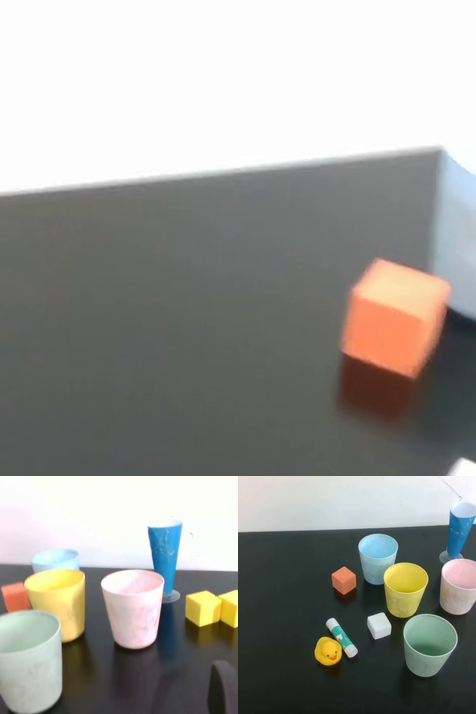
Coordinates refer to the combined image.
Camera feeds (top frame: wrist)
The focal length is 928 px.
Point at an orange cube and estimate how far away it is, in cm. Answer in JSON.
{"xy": [395, 317], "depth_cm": 43.4}
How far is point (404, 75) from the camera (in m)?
0.650
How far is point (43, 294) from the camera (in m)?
0.494
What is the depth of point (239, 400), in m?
0.428
